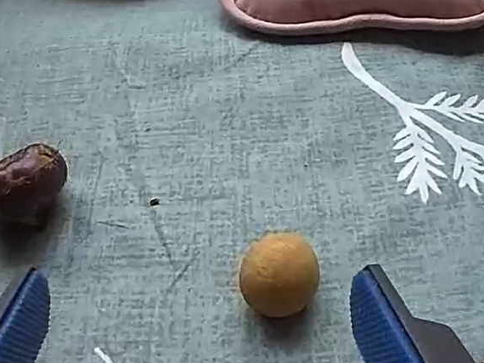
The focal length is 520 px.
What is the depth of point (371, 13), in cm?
26.5
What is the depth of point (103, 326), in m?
0.169
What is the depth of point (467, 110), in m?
0.219
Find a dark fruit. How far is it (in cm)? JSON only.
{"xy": [19, 191], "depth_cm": 19.1}
